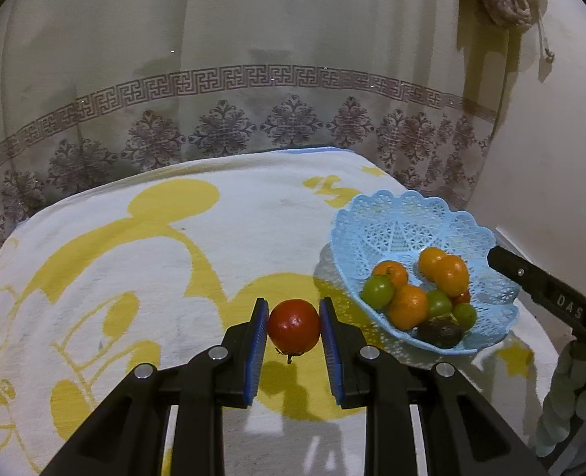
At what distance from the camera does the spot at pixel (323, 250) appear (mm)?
Approximately 288mm.
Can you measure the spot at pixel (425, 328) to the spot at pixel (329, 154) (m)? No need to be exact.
My estimate is 0.38m.
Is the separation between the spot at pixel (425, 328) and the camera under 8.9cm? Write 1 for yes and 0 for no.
0
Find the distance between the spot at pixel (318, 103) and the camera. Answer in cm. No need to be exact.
Roughly 51cm.
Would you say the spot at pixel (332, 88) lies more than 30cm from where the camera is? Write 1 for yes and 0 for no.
1
